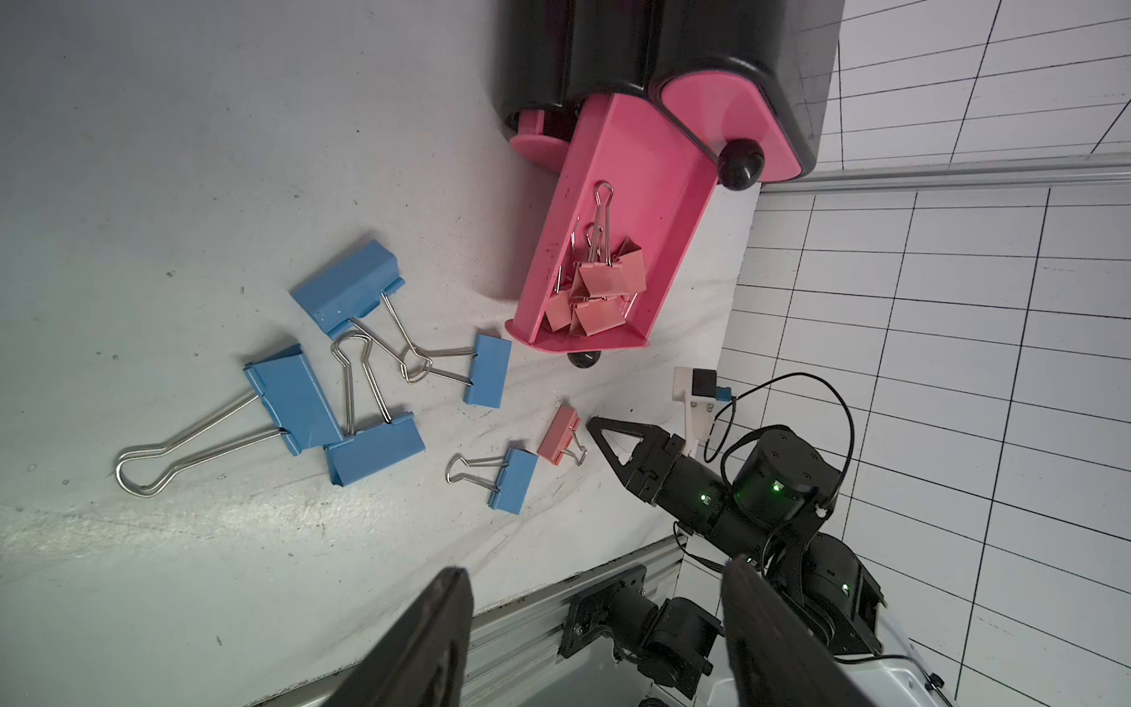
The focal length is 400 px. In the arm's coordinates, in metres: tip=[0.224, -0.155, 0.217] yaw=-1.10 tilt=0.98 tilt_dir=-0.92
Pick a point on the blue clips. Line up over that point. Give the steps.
Blue clips: at (293, 399)
Where the gripper would land: (268, 392)
Gap right in the image: about 0.008 m
Gap up in the image: about -0.006 m
Image right, in the arm's axes = (cos(yaw), sin(yaw)) = (cos(-1.10), sin(-1.10)) = (0.454, -0.891)
Image up, in the arm's axes = (-sin(yaw), cos(yaw)) = (0.891, 0.454)
Move = gap right * image right + gap up * image up = 0.008 * (0.454, -0.891) + (-0.006) * (0.891, 0.454) = (-0.002, -0.010) m
Goal = tip + move = (0.224, -0.155) + (-0.002, -0.010) = (0.222, -0.165) m
Length of the move = sqrt((-0.002)^2 + (-0.010)^2) = 0.010 m
Lined up before the move (within 0.02 m)? 0.010 < 0.02, so yes
